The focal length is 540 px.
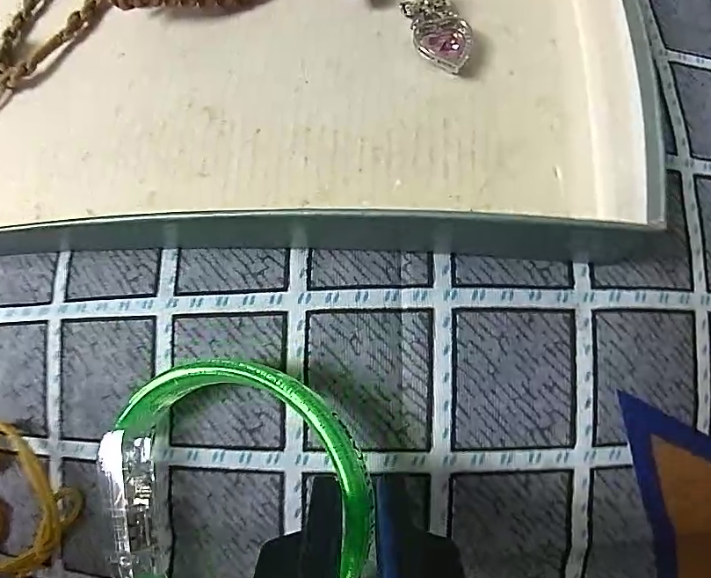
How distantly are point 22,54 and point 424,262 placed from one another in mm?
172

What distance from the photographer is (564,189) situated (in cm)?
13.8

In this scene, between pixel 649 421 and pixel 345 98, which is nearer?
pixel 649 421

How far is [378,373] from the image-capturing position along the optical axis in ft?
0.443

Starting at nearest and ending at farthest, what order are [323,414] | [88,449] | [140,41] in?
[323,414], [88,449], [140,41]

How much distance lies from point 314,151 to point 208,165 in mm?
30

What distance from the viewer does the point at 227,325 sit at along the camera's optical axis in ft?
0.463

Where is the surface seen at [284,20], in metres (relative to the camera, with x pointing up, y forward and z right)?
(0.085, 0.156, -0.022)

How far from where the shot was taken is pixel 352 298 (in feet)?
0.457

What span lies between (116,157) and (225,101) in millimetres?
37

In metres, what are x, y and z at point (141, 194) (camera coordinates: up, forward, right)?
(0.029, 0.149, -0.062)

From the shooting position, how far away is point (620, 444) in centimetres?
12.6

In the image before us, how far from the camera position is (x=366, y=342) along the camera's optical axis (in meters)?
0.137

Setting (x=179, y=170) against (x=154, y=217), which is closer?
(x=154, y=217)

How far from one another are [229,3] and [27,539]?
7.22 inches

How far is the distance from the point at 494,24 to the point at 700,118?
71 millimetres

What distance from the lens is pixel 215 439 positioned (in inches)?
5.34

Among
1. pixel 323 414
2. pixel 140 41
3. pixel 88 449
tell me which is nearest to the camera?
pixel 323 414

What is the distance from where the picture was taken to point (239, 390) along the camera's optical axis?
138 mm

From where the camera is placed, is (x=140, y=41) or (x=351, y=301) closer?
(x=351, y=301)

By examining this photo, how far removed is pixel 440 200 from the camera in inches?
5.53

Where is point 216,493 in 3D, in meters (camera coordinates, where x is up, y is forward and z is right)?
(-0.054, 0.133, -0.037)

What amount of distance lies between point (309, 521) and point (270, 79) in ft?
0.398
